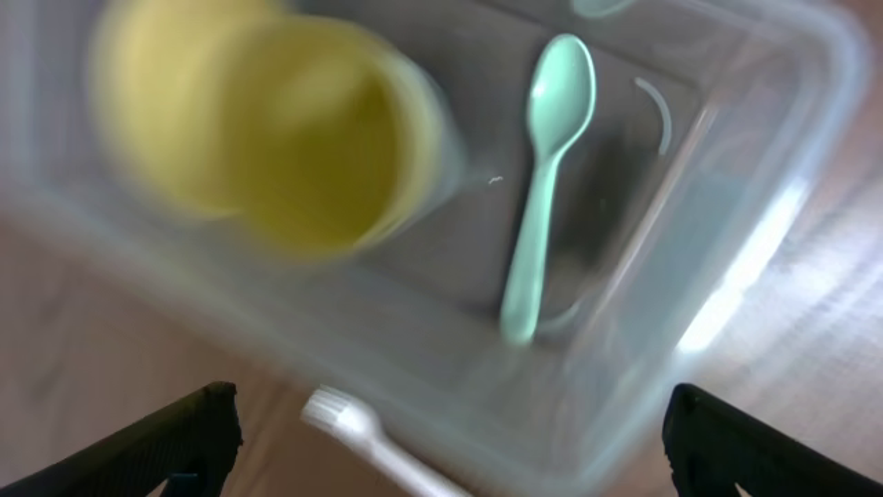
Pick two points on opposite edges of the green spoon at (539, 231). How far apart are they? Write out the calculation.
True span: about 16.7 cm
Opposite edges: (521, 342), (572, 36)
Apparent span = sqrt((572 - 521)^2 + (342 - 36)^2) = 310 px
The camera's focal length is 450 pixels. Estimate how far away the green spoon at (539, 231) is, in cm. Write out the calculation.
Depth = focal length * true span / apparent span = 450 * 16.7 / 310 = 24.2 cm
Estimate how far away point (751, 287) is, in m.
0.226
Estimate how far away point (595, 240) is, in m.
0.242
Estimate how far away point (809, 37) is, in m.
0.197
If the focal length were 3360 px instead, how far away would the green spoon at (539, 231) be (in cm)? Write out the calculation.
Depth = focal length * true span / apparent span = 3360 * 16.7 / 310 = 181.0 cm
